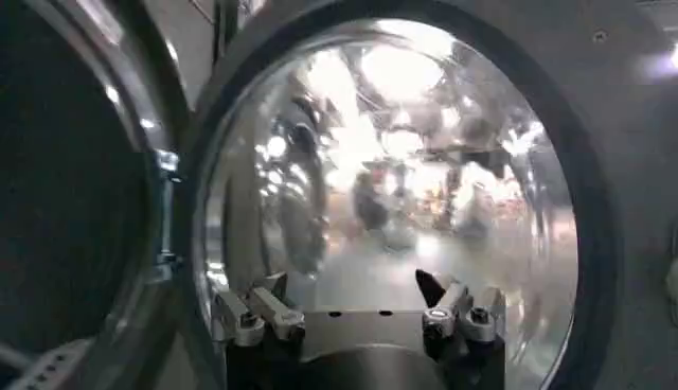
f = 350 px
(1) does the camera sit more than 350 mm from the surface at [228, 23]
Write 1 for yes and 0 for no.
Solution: 1
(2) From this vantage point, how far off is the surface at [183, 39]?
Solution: roughly 51.3 cm
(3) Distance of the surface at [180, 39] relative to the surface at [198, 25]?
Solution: roughly 4.7 cm
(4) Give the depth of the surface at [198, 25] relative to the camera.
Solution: roughly 53.7 cm
